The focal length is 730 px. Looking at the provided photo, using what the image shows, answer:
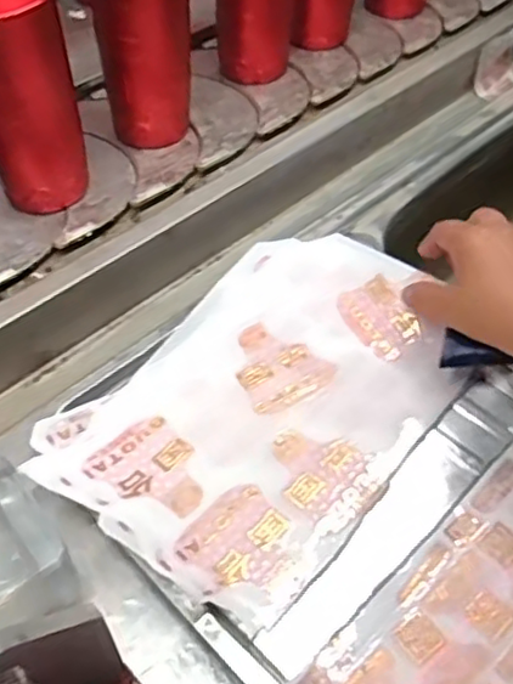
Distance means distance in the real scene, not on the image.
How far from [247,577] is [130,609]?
6.9 cm

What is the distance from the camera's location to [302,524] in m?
0.465

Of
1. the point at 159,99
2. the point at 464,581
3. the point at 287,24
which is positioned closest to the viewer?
the point at 464,581

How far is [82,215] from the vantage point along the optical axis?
0.614m

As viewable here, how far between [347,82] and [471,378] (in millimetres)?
376

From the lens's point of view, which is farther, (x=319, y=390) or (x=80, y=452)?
(x=319, y=390)

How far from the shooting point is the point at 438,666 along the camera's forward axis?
1.343 feet

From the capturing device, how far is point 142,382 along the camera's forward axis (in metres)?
0.531

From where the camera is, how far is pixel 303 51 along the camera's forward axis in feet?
2.615

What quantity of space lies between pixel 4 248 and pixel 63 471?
0.724ft

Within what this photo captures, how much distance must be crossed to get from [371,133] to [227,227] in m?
0.203

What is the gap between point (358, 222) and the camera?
2.122ft

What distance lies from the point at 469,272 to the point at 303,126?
11.58 inches

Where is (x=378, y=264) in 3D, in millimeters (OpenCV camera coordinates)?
(98, -63, 585)

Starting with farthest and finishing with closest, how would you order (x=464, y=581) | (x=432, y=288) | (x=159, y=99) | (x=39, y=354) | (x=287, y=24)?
(x=287, y=24) → (x=159, y=99) → (x=39, y=354) → (x=432, y=288) → (x=464, y=581)

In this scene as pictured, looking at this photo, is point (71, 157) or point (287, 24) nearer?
point (71, 157)

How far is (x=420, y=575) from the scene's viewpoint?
44.5 centimetres

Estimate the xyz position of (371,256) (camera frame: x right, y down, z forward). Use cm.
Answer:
(9.3, -6.9, 59.1)

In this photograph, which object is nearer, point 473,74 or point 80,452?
point 80,452

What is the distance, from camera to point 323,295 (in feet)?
1.911

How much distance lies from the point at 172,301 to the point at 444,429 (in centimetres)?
25.7

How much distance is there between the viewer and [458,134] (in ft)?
2.419

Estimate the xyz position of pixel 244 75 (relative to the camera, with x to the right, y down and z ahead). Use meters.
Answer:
(-0.012, -0.279, 0.749)
